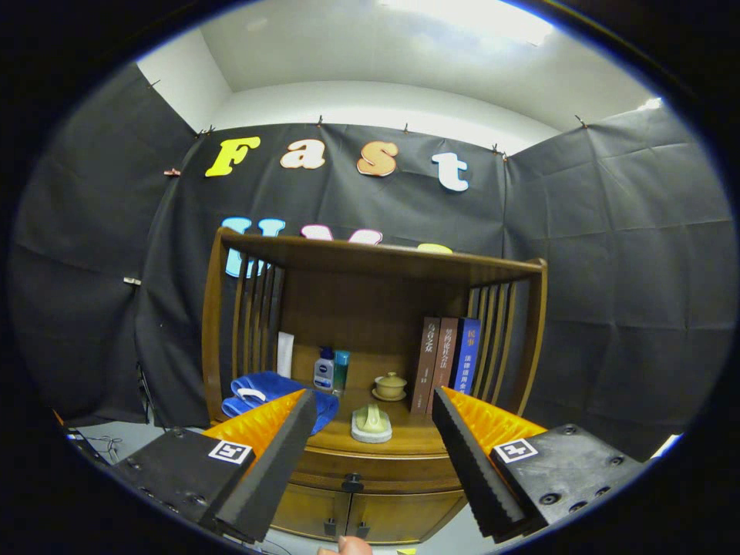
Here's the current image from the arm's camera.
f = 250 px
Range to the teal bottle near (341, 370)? About 596 mm.
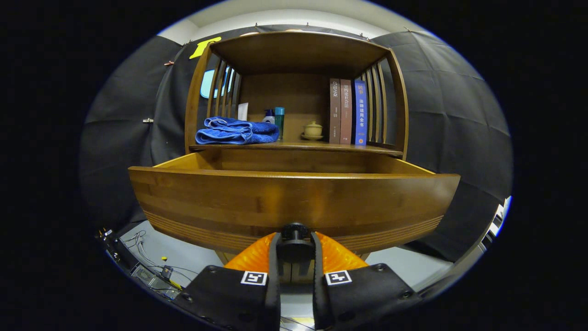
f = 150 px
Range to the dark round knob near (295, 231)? About 135 mm.
